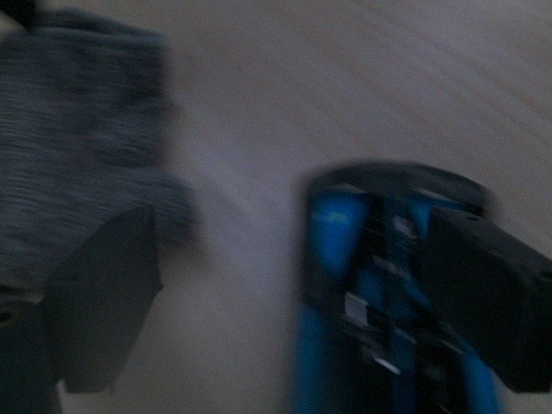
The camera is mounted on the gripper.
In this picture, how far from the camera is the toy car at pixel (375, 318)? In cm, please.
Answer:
12.3
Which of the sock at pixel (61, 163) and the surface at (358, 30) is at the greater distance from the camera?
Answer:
surface at (358, 30)
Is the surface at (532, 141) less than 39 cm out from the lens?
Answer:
Yes
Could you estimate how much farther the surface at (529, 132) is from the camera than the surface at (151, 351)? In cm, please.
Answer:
4.1
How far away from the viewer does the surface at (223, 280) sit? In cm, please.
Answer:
16.0
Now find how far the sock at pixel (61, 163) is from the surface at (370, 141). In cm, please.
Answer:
14.4
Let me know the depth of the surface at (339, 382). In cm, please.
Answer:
11.6
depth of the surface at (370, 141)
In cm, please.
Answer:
19.2
